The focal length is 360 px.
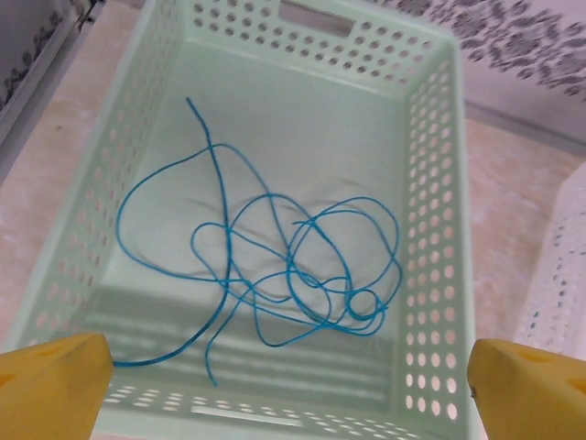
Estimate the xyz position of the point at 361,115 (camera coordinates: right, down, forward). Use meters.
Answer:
(0.075, -0.108, 0.363)

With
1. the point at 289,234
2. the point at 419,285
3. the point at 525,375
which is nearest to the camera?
the point at 525,375

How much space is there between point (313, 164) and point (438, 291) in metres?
0.15

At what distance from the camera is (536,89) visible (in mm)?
398

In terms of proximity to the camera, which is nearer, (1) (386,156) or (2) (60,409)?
(2) (60,409)

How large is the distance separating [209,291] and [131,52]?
0.582ft

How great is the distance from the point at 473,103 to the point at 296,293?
0.33 metres

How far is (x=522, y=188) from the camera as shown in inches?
15.04

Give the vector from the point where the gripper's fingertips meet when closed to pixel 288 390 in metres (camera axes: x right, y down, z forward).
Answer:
(0.001, 0.089, 0.170)

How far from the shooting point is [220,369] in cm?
25.9

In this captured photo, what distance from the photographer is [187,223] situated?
290mm

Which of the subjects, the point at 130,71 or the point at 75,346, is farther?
the point at 130,71

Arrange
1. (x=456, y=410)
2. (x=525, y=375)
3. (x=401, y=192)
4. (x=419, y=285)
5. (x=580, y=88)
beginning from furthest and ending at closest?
(x=580, y=88) → (x=401, y=192) → (x=419, y=285) → (x=456, y=410) → (x=525, y=375)

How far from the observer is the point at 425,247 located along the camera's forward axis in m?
0.28

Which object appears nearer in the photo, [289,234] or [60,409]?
[60,409]

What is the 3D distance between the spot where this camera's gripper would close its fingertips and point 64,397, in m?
0.05

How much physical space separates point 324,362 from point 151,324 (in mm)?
132

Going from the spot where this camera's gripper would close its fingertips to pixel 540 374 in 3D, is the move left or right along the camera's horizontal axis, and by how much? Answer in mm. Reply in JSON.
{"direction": "right", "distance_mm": 50}

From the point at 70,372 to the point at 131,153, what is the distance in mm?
224

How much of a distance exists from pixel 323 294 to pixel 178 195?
144mm

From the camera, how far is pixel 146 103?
0.925ft

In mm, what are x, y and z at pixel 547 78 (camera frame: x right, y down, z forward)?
(281, -156, 384)

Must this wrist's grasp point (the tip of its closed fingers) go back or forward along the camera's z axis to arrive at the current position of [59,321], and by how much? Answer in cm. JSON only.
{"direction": "forward", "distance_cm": 11.5}

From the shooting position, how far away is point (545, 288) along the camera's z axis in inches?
13.25

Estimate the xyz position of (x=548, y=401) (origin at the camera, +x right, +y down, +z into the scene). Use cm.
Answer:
(5.0, 3.4, 6.8)

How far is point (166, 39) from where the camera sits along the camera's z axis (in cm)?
30.1

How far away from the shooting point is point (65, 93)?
310mm
